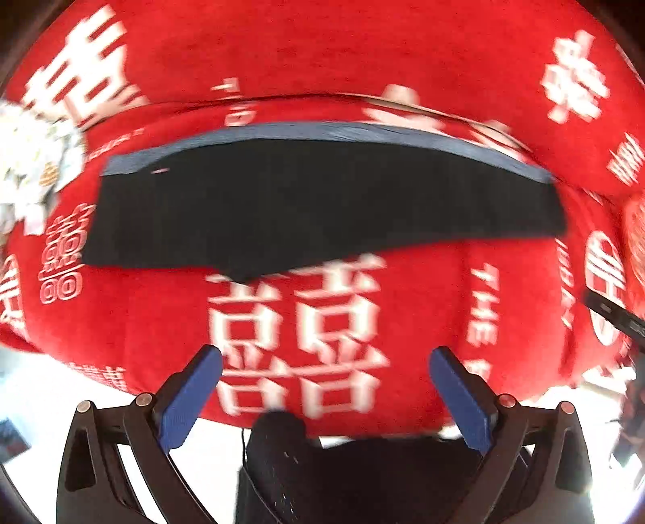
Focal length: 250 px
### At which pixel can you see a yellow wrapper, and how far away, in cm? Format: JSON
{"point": null, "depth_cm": null}

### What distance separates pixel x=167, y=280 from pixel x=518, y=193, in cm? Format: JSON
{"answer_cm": 54.0}

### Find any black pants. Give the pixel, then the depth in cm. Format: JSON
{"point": [315, 202], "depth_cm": 27.1}

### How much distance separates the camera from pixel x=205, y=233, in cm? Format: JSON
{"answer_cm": 25.9}

